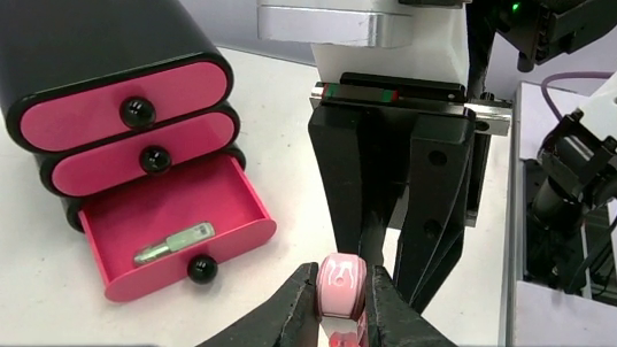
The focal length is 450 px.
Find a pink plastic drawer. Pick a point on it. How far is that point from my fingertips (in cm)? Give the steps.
Where the fingertips would meet: at (342, 275), depth ≈ 14.9 cm
Pink plastic drawer: at (85, 174), depth ≈ 42.6 cm
Ahead = object depth − fingertip depth = 42.6 − 14.9 = 27.7 cm
Right of the fingertips ≈ -25.5 cm
Down from the fingertips ≈ -6.5 cm
Straight-line distance = √(ahead² + right² + down²) = √(27.7² + (-25.5)² + (-6.5)²) = 38.2 cm
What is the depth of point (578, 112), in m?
0.458
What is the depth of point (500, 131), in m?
0.173
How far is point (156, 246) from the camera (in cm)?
47.0
